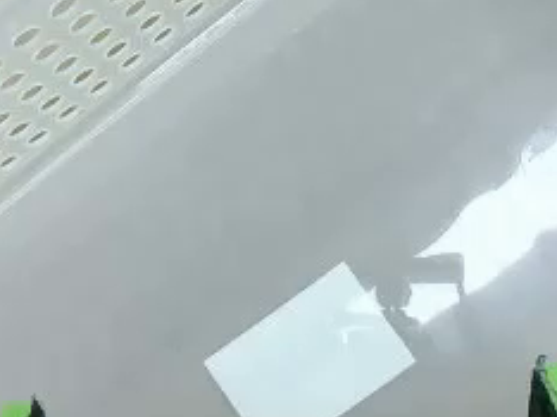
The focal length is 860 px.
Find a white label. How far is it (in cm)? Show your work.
Position in the image: (308, 361)
Opposite edges: (237, 413), (380, 311)
Size in the image = sqrt((380 - 237)^2 + (413 - 311)^2) = 176 px
Actual size: about 5.2 cm
Depth = focal length * actual size / size in the image = 860 * 5.2 / 176 = 25.4 cm
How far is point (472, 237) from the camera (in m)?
0.248
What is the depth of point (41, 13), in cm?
20.1
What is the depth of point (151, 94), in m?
0.261
